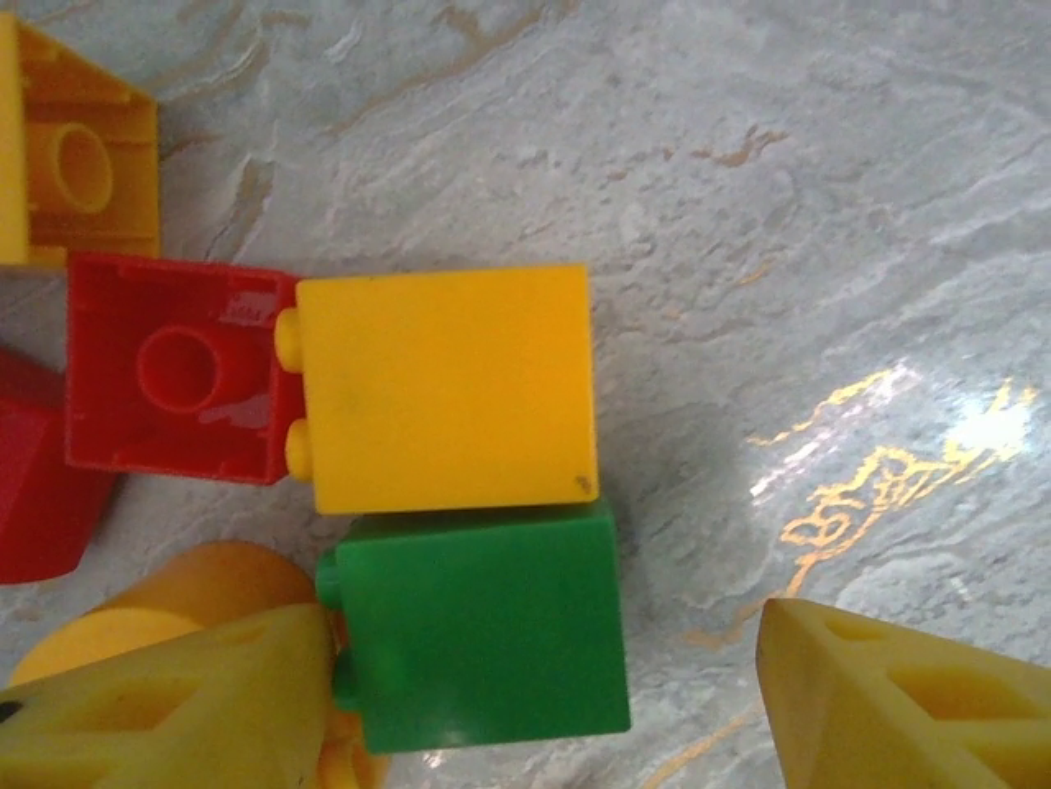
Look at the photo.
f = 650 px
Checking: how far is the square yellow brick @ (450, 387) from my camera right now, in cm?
8.5 cm.
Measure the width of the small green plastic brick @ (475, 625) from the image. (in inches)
1.5 in.
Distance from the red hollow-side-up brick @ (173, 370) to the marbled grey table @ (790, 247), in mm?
104 mm.
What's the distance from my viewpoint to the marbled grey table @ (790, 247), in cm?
11.3 cm.
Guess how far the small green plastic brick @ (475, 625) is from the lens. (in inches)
3.5 in.
